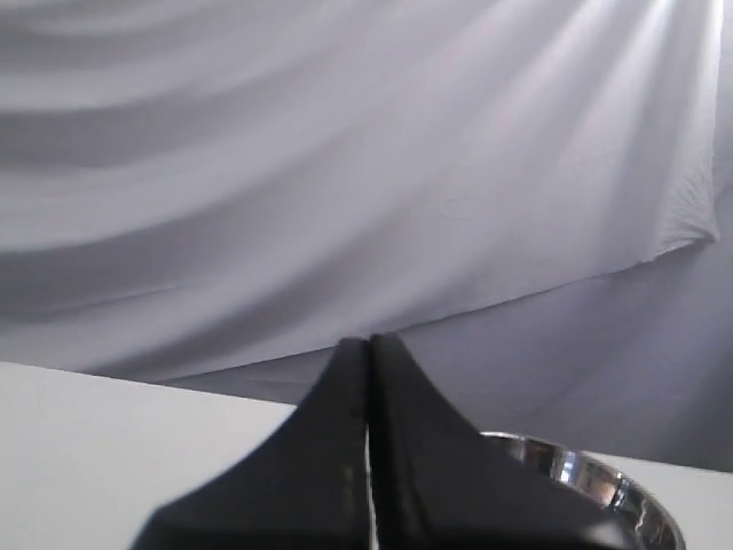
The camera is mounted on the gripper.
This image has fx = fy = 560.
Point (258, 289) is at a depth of 113.1 centimeters.
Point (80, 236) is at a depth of 109.6 centimeters.
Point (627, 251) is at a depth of 113.4 centimeters.
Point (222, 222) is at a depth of 109.6 centimeters.
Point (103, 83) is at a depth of 100.9 centimeters.
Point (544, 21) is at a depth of 101.4 centimeters.
